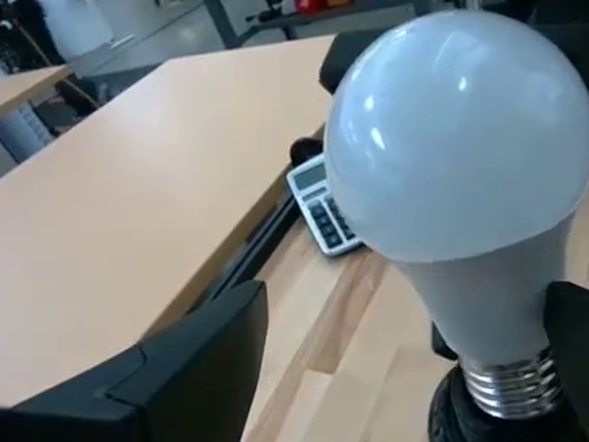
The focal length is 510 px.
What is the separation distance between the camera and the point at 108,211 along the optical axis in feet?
2.779

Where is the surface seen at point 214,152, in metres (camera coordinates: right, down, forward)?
(-0.131, -0.117, 0.883)

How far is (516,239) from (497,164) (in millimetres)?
15

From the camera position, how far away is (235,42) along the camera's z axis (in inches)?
121.24

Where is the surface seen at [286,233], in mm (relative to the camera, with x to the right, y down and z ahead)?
(-7, 15, 622)

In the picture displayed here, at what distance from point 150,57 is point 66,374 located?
423.5 centimetres

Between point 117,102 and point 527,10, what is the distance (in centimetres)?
134.8

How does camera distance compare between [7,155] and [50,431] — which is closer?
[50,431]

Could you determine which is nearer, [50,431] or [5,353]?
[50,431]

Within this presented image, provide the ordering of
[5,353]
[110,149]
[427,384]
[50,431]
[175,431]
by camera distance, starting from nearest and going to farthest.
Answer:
[50,431], [175,431], [427,384], [5,353], [110,149]

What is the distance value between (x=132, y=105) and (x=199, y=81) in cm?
17.7

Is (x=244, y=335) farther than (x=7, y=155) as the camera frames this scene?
No

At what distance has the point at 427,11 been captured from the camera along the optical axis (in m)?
2.529

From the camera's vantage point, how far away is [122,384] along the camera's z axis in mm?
65

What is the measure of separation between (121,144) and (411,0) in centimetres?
199.1

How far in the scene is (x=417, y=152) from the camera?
0.088 meters

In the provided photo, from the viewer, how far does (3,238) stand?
920 mm

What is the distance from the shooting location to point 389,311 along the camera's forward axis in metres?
0.461

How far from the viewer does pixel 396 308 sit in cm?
46.1

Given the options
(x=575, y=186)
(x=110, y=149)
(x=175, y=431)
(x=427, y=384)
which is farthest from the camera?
(x=110, y=149)

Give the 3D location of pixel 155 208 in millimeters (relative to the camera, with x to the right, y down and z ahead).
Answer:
(-205, -19, 796)

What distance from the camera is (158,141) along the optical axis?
1.023m

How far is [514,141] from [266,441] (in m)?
0.379
